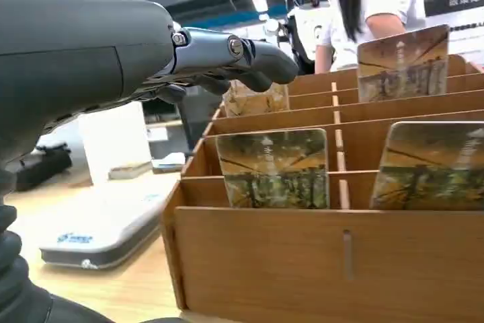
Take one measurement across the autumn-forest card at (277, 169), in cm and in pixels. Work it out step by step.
True size ≈ 5.2 cm
Endpoints: (223, 171), (327, 168)
Size in the image = √((327 - 223)² + (171 - 168)²) = 104 px
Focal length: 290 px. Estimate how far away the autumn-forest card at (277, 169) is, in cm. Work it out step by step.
Depth = focal length × true size / size in the image = 290 × 5.2 / 104 = 14.5 cm
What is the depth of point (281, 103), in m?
0.231
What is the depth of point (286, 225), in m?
0.145
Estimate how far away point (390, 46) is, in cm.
18.9
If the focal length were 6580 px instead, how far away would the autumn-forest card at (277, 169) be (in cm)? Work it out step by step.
Depth = focal length × true size / size in the image = 6580 × 5.2 / 104 = 329.0 cm
